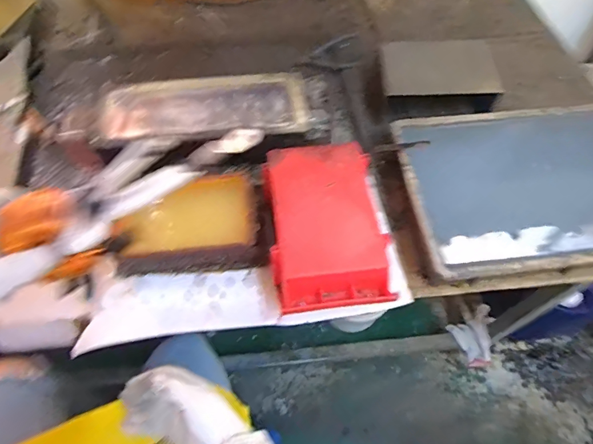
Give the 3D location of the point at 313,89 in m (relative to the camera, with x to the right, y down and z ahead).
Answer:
(0.031, -0.234, 0.727)

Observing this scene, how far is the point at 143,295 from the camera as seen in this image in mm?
609

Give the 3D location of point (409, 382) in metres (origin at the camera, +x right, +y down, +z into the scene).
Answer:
(0.361, 0.515, 1.323)

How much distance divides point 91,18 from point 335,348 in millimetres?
1075

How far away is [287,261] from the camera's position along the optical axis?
0.52 meters

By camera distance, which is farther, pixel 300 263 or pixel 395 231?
pixel 395 231

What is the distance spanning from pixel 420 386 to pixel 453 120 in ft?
3.04

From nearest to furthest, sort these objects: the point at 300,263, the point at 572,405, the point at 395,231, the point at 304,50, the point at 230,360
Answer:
the point at 300,263 < the point at 395,231 < the point at 304,50 < the point at 230,360 < the point at 572,405

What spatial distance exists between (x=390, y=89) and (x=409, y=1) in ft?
1.39

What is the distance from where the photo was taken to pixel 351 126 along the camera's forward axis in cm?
80.0

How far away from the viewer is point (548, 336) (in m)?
1.35

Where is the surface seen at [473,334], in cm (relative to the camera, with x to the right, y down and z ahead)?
(53.1, 33.9, 124.1)

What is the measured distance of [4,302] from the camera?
58.8 centimetres

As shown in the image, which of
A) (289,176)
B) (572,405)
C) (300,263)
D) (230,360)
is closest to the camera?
(300,263)

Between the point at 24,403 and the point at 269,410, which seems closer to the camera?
the point at 24,403

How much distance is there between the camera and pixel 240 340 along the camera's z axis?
4.571ft

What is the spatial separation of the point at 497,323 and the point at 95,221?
111.1cm

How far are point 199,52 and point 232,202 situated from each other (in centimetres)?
41.7

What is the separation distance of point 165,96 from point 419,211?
46.7 centimetres

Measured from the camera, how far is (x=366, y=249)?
52.5 centimetres

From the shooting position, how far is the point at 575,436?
127.6 centimetres

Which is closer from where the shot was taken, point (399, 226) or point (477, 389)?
point (399, 226)

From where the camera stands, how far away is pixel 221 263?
0.63 metres
